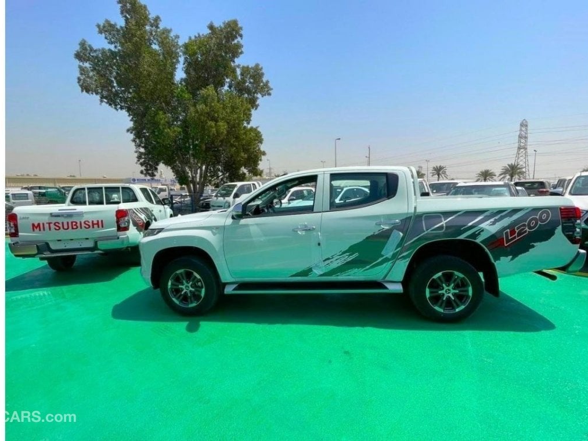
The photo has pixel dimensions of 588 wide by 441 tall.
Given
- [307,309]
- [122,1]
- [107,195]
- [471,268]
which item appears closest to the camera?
[471,268]

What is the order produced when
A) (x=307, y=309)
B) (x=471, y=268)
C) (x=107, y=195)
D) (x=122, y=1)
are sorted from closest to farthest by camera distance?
(x=471, y=268) < (x=307, y=309) < (x=107, y=195) < (x=122, y=1)

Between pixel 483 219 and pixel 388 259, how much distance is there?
115 centimetres

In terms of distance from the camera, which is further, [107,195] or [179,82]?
[179,82]

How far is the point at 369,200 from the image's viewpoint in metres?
3.97

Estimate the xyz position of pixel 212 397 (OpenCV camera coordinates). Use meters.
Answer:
(-0.68, 1.47, 2.72)

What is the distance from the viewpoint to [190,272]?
14.0 feet

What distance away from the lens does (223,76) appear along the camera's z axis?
18.1 m

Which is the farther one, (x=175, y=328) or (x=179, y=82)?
(x=179, y=82)

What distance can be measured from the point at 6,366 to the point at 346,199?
13.4ft

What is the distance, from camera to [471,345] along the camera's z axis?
3.37m

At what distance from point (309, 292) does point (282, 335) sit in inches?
23.8

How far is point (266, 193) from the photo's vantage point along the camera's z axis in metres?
4.30

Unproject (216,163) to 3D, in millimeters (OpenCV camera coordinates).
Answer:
(-4636, -3407, 19568)

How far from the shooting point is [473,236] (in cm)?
368

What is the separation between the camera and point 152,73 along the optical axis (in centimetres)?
1584

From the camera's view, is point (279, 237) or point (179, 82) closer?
point (279, 237)

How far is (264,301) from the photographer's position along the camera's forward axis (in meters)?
4.81

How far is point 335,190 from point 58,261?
6381mm

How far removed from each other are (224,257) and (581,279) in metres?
5.92

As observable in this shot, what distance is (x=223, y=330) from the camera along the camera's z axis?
153 inches

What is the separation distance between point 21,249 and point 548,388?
746 centimetres

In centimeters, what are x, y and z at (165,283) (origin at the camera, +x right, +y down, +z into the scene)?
(-167, 82, 428)
